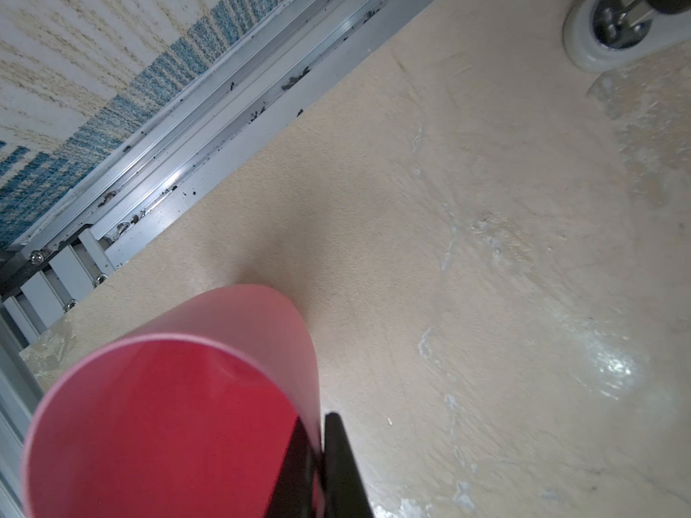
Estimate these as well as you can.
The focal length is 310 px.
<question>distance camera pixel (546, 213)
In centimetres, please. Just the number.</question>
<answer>18.2</answer>
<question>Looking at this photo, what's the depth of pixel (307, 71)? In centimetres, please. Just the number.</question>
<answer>19.7</answer>
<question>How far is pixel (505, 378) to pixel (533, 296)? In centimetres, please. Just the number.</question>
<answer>4.7</answer>
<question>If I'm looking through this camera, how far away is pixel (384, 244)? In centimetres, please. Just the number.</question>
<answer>18.4</answer>
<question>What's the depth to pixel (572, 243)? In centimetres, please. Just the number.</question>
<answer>18.3</answer>
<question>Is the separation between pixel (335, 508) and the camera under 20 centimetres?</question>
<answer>yep</answer>
